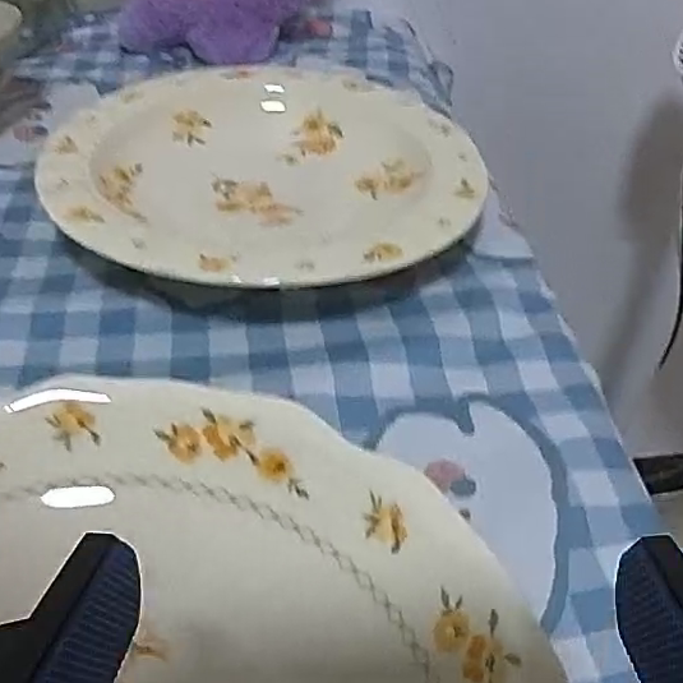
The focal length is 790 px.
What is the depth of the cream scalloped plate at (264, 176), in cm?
35.2
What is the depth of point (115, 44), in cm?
53.6
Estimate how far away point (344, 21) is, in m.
0.586
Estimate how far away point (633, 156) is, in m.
0.760
